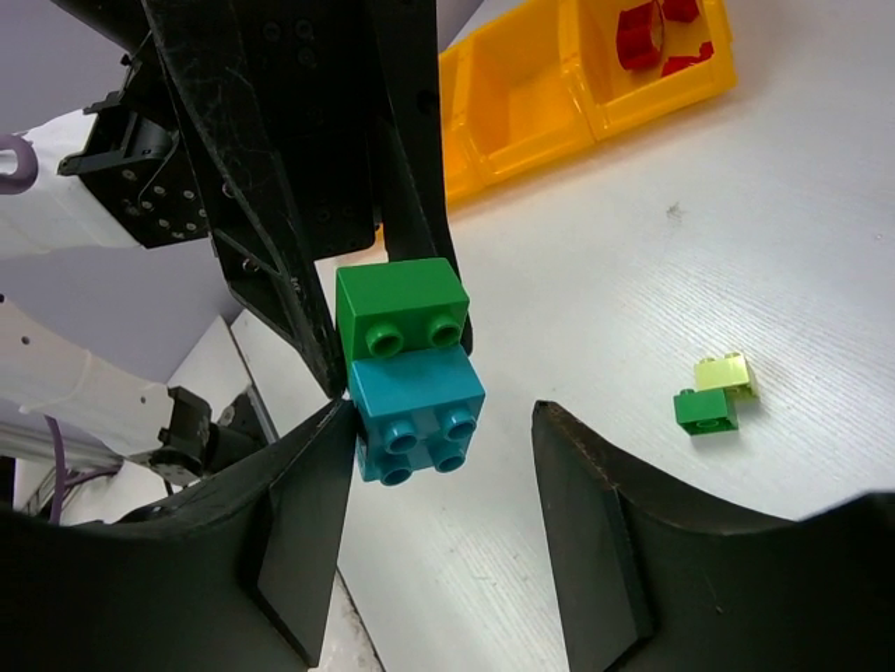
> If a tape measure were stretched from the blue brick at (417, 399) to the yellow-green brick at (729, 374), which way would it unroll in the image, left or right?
Right.
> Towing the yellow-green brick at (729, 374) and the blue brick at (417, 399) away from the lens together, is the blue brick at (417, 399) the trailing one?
Yes.
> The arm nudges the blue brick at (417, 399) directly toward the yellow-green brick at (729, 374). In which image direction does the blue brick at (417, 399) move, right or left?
Right.
